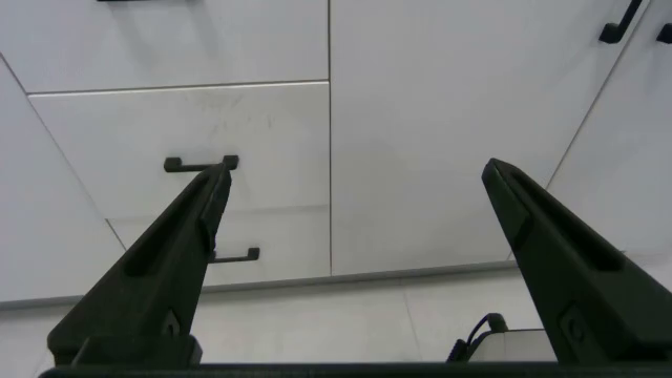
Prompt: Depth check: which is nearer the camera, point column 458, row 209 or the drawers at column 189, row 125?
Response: The drawers at column 189, row 125

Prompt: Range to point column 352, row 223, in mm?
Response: Approximately 618 millimeters

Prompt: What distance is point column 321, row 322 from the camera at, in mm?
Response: Approximately 757 millimeters

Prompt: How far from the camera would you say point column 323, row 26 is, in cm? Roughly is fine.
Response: Approximately 40 centimeters

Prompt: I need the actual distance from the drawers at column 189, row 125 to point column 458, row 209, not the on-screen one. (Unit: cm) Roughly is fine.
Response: Approximately 47 centimeters

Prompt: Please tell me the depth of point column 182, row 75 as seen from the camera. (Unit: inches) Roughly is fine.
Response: Approximately 17 inches

